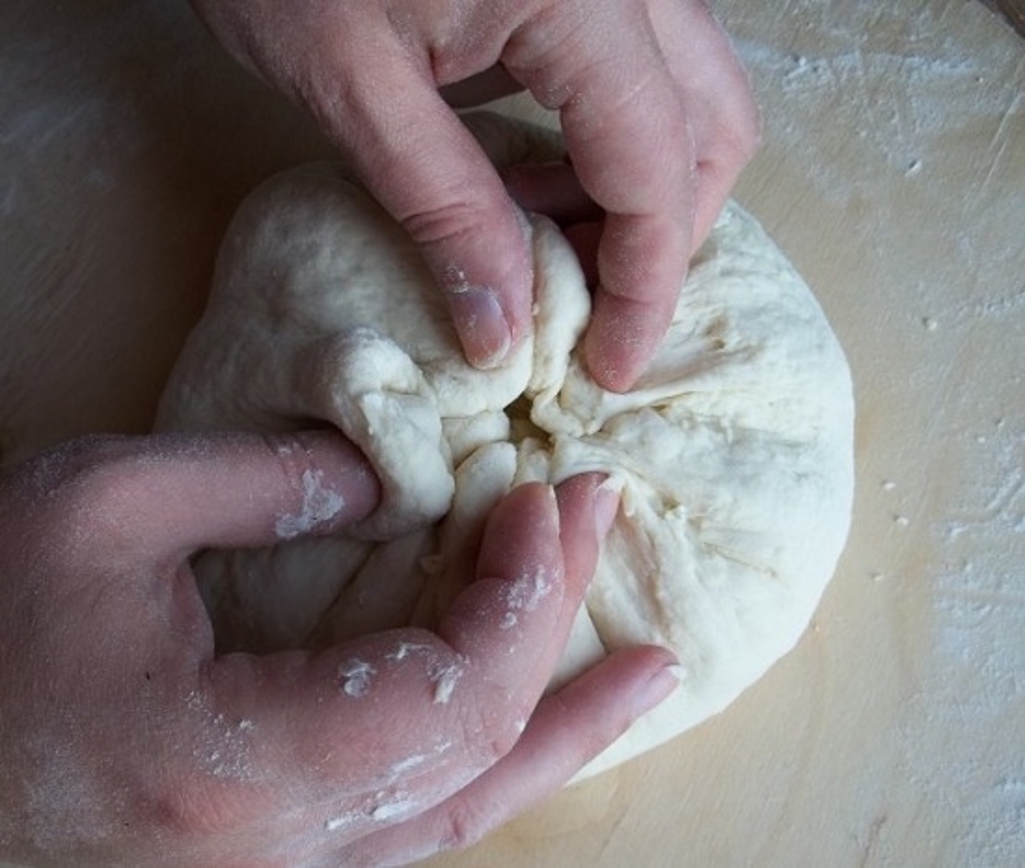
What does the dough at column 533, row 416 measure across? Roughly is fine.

14 centimetres

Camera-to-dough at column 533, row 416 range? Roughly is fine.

39 centimetres

